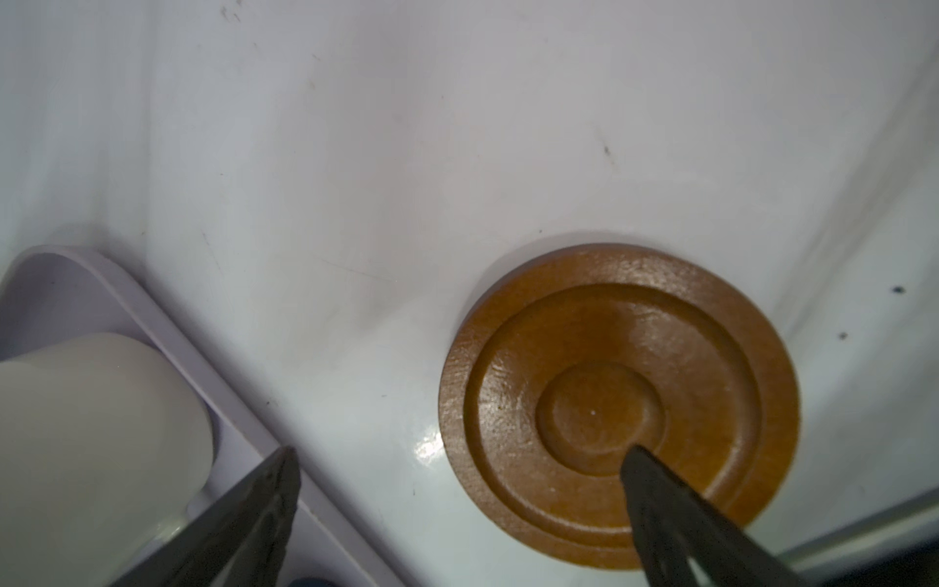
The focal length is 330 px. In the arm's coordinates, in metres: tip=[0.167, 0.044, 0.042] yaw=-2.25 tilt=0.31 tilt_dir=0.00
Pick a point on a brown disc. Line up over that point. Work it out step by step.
Brown disc: pixel (610, 386)
Where the gripper would land: (465, 415)
Offset right in the picture ≈ 0.048 m
Offset up in the picture ≈ 0.012 m
Picture right, in the arm's axes = (cos(yaw), sin(yaw)) = (cos(-2.25), sin(-2.25)) = (-0.628, -0.778)
Picture up, in the arm's axes = (-sin(yaw), cos(yaw)) = (0.778, -0.628)
Move = offset right · picture right + offset up · picture up = 0.048 · (-0.628, -0.778) + 0.012 · (0.778, -0.628) = (-0.021, -0.045) m
Target = tip + move = (0.167, 0.044) + (-0.021, -0.045) = (0.146, -0.001) m
Distance to move = √((-0.021)² + (-0.045)²) = 0.050 m
Lined up already (within 0.02 m)? 0.050 ≥ 0.02, so no
